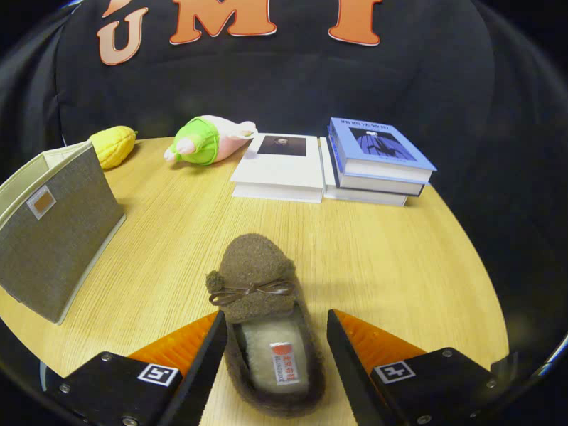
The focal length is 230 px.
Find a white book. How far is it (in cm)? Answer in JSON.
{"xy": [279, 169], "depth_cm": 43.0}
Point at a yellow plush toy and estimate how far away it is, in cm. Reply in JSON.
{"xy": [114, 139], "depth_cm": 49.9}
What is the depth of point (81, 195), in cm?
25.3
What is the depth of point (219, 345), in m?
0.115
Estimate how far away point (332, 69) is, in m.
0.554
